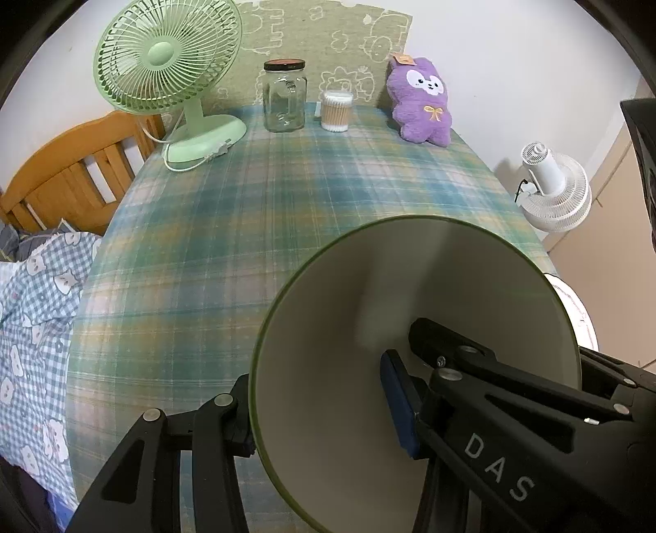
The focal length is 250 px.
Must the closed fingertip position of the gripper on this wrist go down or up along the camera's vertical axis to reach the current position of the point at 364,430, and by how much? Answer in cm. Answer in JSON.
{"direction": "down", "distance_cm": 3.4}

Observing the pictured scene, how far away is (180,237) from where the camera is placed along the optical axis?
261 mm

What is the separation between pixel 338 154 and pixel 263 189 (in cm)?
14.6

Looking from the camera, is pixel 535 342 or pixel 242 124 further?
pixel 242 124

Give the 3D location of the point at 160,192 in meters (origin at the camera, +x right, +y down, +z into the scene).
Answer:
(-0.261, -0.143, 0.302)

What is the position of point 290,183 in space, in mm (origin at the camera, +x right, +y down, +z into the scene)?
(-55, -140, 323)

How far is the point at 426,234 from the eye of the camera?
3.99 inches

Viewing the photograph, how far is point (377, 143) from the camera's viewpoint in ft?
1.34

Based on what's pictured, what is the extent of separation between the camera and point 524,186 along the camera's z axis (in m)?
0.54

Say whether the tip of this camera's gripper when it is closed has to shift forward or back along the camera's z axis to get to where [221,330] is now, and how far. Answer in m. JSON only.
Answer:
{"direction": "forward", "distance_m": 0.081}

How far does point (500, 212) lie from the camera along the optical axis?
348 millimetres

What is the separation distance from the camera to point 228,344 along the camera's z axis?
0.21m

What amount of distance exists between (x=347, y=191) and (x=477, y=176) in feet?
0.94

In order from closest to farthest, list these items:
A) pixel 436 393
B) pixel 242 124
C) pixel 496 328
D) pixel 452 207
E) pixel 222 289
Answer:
pixel 436 393 < pixel 496 328 < pixel 222 289 < pixel 452 207 < pixel 242 124

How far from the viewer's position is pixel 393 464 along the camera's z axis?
0.10 m

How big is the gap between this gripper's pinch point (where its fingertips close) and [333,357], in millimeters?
21

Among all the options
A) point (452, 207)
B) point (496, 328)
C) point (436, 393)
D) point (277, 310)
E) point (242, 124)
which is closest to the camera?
point (436, 393)

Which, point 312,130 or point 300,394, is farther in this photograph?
point 312,130

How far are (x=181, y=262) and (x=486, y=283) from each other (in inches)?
10.96

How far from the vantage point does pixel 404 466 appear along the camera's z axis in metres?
0.10

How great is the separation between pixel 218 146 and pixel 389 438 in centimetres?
44.4

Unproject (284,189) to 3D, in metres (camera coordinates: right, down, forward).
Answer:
(-0.062, -0.128, 0.315)

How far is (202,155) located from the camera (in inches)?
13.59

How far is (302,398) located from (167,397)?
167 millimetres

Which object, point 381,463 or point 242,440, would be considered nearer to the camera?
point 242,440

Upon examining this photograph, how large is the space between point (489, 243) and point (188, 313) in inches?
9.66

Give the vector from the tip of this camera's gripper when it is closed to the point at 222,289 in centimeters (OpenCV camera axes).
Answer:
(-10.6, -3.1, 10.2)
